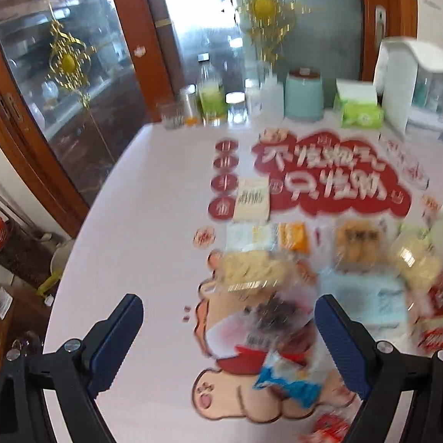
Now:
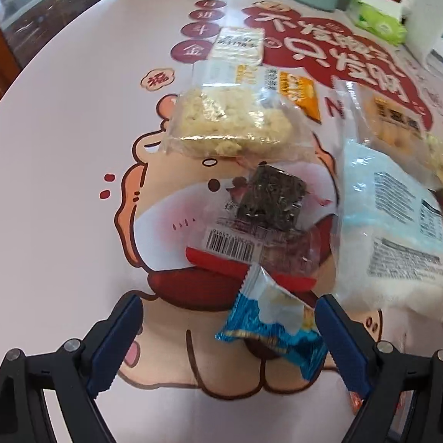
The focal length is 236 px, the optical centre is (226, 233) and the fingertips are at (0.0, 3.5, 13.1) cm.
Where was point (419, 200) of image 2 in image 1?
[377, 292]
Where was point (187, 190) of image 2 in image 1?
[233, 314]
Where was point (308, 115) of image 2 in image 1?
[301, 252]
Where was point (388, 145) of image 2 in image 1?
[352, 262]
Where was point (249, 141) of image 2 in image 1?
[263, 286]
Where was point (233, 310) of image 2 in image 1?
[260, 373]
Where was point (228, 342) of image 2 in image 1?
[259, 390]
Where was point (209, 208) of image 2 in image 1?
[246, 323]
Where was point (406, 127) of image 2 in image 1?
[367, 242]
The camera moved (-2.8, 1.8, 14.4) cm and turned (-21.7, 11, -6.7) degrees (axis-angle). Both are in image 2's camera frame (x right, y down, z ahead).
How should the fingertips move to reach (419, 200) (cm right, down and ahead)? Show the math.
Same point in image 1: (377, 292)
Lens distortion: too large to triangulate
Depth by eye ≈ 14.6 cm
Right of the camera ≈ 16.1 cm
Down from the camera ≈ -2.8 cm
From the fingertips = (right, down, depth) − fingertips = (16.1, -2.8, 14.6) − (0.0, 3.5, 13.1) = (16.1, -6.3, 1.5) cm
Would the fingertips close on that exact spot? no
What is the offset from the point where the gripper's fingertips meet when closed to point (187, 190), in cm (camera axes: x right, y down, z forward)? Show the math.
Same point in image 1: (233, 314)
Lens distortion: too large to triangulate
Depth by eye ≈ 16.4 cm
Right of the camera = (x − centre x) × depth / focal length = (187 − 226) × 16.4 / 236 = -2.7 cm
Down from the camera = (y − centre y) × depth / focal length = (190 − 233) × 16.4 / 236 = -3.0 cm
From the fingertips = (right, down, depth) − fingertips = (-2.7, -3.0, 16.4) − (0.0, 3.5, 13.1) = (-2.7, -6.5, 3.3) cm
Would the fingertips close on that exact spot? no
